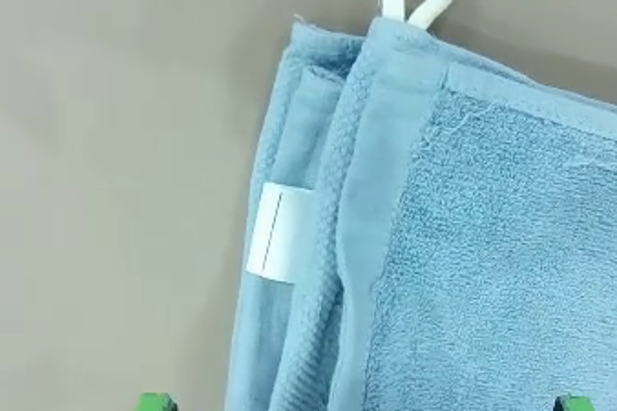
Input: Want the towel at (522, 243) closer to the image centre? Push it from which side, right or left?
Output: right
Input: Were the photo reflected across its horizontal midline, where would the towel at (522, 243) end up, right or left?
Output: right
